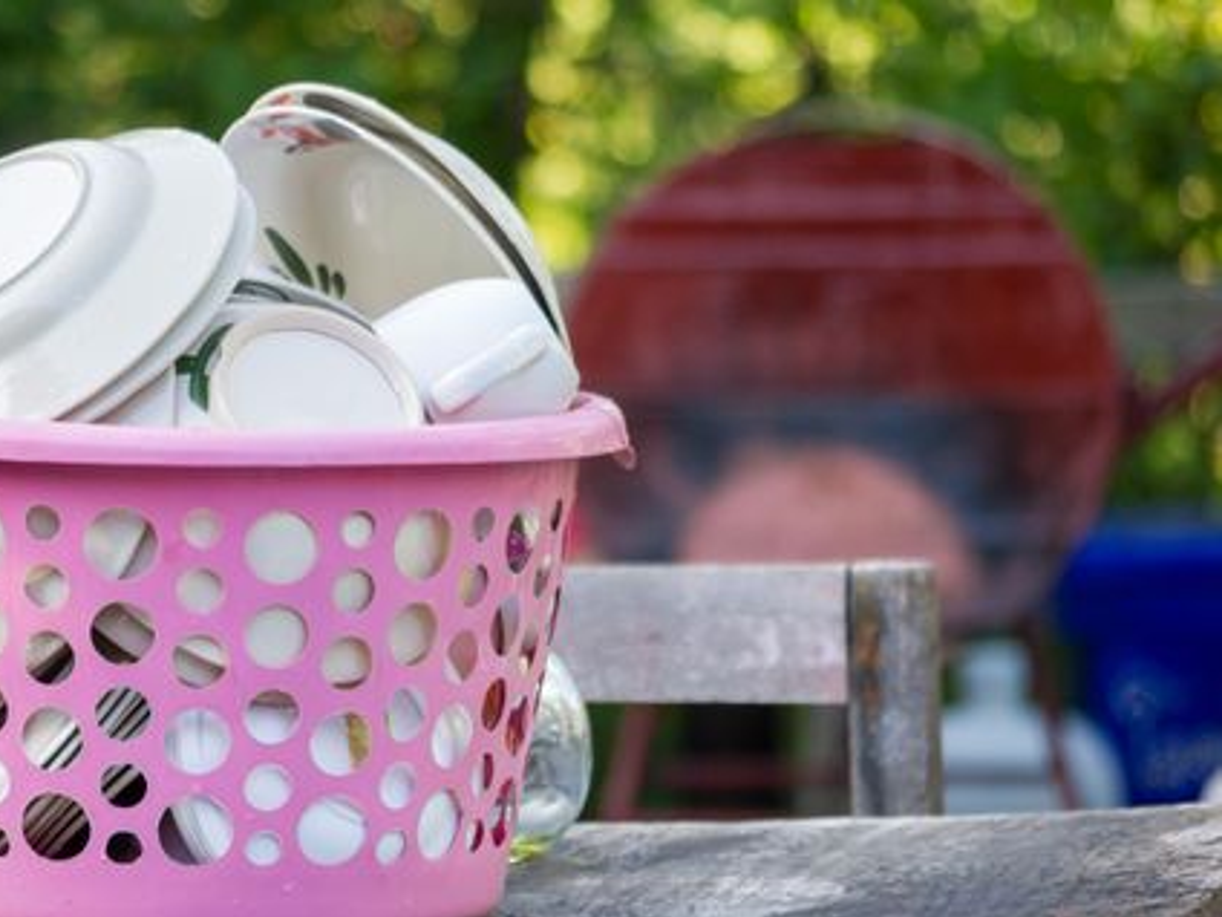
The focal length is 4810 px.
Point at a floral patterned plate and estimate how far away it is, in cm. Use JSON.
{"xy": [353, 211], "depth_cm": 274.4}
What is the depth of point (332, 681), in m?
2.44
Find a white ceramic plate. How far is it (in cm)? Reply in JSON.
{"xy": [44, 278], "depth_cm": 243.5}
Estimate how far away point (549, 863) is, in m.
2.74
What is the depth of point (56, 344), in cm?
241.7
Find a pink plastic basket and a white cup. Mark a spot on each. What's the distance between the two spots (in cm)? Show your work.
Pink plastic basket: pixel (191, 664), depth ≈ 242.5 cm
White cup: pixel (482, 353), depth ≈ 252.1 cm
Gap across the image ≈ 21.8 cm
Depth gap = 252.1 - 242.5 = 9.6 cm
Total distance = √(gap across the image² + depth gap²) = √(21.8² + 9.6²) = 23.8 cm
